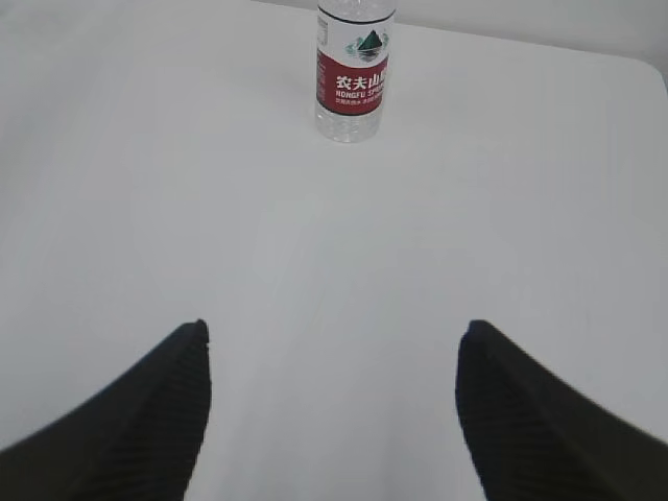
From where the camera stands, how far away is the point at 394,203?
1.468 ft

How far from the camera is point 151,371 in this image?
0.092 metres

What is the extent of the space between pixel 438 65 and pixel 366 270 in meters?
0.298

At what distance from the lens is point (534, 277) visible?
1.327 ft

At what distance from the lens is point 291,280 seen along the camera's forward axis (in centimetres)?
39.2

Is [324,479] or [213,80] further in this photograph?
[213,80]

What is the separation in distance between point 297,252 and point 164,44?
32.2 centimetres

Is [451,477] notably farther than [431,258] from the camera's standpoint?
No

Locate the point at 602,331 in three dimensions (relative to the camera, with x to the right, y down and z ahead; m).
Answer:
(0.195, 0.072, 0.377)

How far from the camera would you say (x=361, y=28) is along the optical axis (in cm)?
40.0

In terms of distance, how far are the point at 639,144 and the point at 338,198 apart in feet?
1.010

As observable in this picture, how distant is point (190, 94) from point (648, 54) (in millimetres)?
538

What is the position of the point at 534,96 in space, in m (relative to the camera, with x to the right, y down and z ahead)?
(0.212, -0.145, 0.550)

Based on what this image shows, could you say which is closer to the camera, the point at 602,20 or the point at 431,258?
the point at 431,258

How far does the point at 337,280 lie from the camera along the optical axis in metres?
0.394

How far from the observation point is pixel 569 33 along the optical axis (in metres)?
0.622

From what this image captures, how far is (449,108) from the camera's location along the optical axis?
53.4 cm
